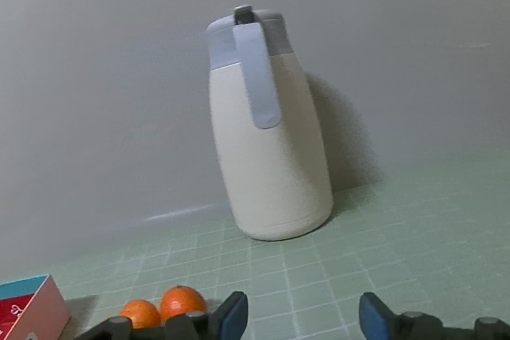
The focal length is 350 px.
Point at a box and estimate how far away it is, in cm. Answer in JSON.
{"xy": [37, 316], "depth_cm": 26.2}
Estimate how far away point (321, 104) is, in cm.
48.2
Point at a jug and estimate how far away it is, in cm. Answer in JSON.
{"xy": [264, 119], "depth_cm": 30.7}
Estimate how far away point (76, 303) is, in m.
0.35
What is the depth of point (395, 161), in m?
0.53
